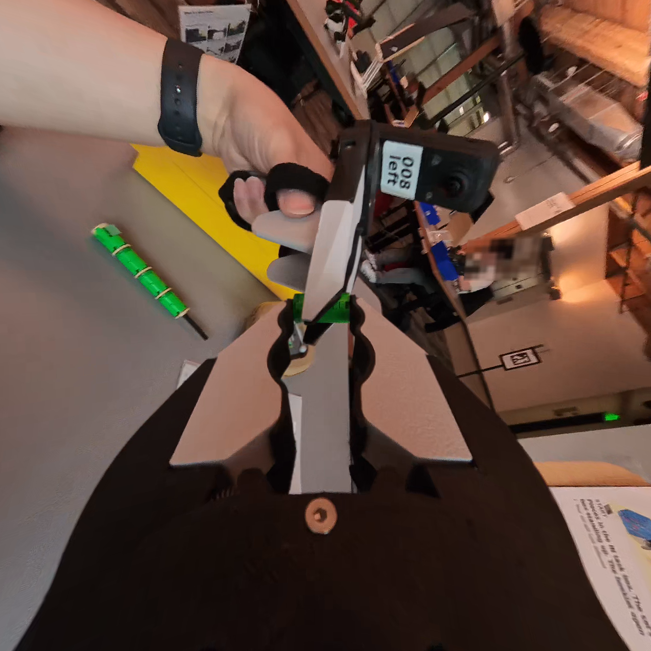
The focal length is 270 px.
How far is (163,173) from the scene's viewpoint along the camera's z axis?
1.010 ft

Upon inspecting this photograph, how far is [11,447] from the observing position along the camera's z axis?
0.565 ft

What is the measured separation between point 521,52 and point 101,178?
3417 mm

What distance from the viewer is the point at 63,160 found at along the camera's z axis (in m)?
0.26

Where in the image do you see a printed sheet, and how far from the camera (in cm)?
(606, 563), 27.8 cm

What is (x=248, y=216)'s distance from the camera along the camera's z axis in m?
0.21

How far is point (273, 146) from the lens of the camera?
17.0cm

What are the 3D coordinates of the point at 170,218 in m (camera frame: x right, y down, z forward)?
(-0.187, -0.129, 0.329)

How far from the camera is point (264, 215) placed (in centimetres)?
16.1

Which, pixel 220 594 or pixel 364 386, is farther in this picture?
pixel 364 386

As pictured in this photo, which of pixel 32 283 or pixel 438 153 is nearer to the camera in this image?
pixel 438 153

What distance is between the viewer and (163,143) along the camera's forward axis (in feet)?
0.65

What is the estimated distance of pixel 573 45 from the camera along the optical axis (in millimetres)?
3852

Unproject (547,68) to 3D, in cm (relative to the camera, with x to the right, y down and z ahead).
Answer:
(383.8, -444.7, 472.3)

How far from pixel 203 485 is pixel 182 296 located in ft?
0.95

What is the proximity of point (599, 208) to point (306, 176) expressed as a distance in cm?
714.4

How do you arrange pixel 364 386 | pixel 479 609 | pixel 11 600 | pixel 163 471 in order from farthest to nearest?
pixel 11 600 > pixel 364 386 > pixel 163 471 > pixel 479 609

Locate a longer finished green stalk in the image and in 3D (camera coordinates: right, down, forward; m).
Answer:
(141, 274), at (-0.178, -0.049, 0.263)

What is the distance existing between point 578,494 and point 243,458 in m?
0.43
